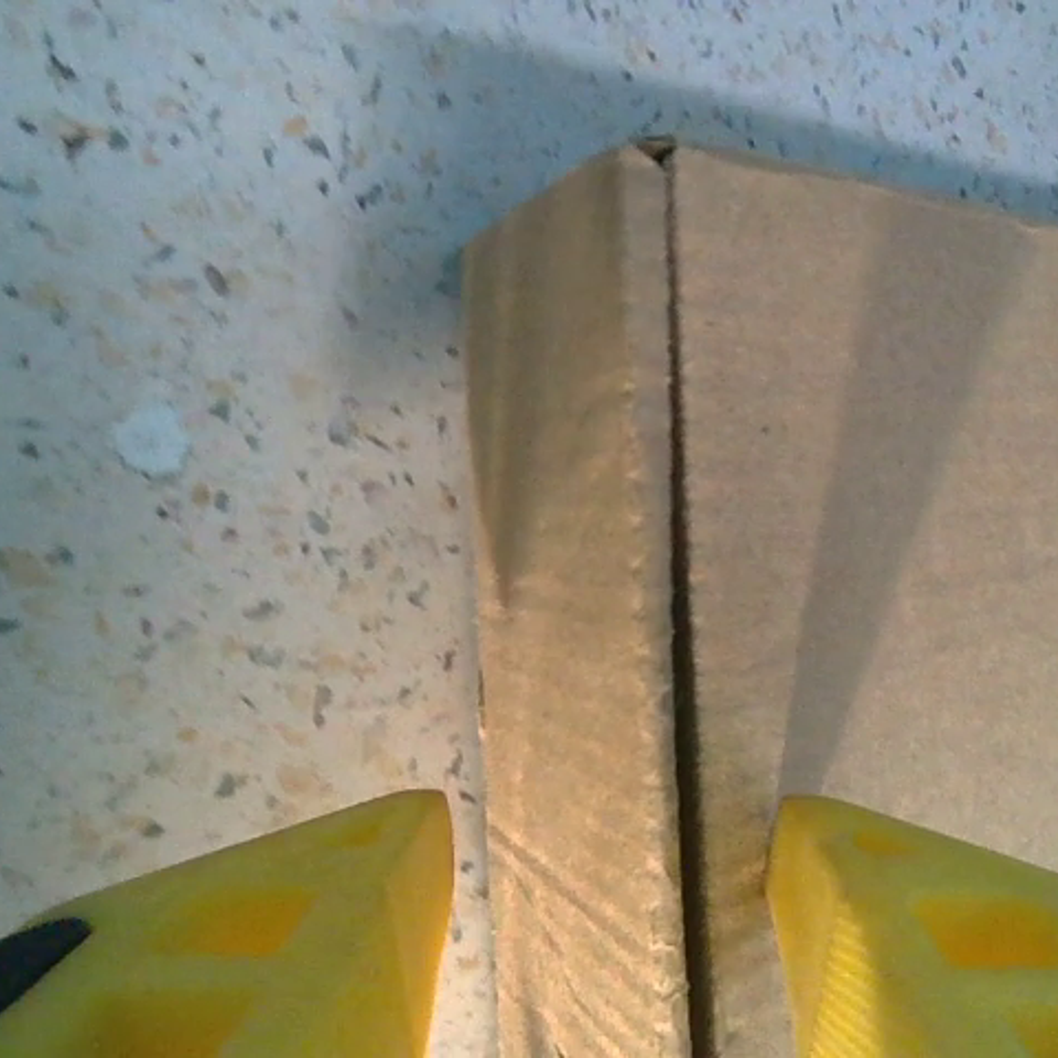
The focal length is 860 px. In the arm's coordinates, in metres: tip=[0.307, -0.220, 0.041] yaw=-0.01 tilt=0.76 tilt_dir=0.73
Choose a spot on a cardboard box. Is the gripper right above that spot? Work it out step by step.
Cardboard box: at (893, 501)
Where the gripper would land: (613, 843)
Gap right in the picture ≈ 0.034 m
Gap up in the picture ≈ 0.037 m
Picture right, in the arm's axes = (cos(yaw), sin(yaw)) = (cos(-0.01), sin(-0.01)) = (1.000, -0.010)
Picture up, in the arm's axes = (-sin(yaw), cos(yaw)) = (0.010, 1.000)
Move = gap right · picture right + gap up · picture up = 0.034 · (1.000, -0.010) + 0.037 · (0.010, 1.000) = (0.034, 0.037) m
New position = tip + move = (0.307, -0.220) + (0.034, 0.037) = (0.341, -0.183) m
Distance to move = √(0.034² + 0.037²) = 0.050 m
Lined up (within 0.02 m)? 0.050 ≥ 0.02, so no
